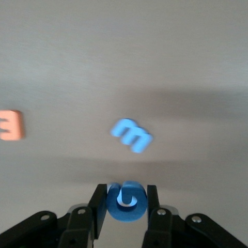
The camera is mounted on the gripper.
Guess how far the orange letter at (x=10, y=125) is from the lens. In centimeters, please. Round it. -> Around 22 centimeters.
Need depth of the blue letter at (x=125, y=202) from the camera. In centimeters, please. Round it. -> Approximately 15 centimeters.
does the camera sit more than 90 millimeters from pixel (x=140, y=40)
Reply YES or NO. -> YES
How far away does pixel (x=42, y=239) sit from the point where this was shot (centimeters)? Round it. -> Around 11 centimeters.
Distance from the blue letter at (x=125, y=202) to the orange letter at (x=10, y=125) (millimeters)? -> About 152 millimeters.
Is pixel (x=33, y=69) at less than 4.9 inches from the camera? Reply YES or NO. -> NO
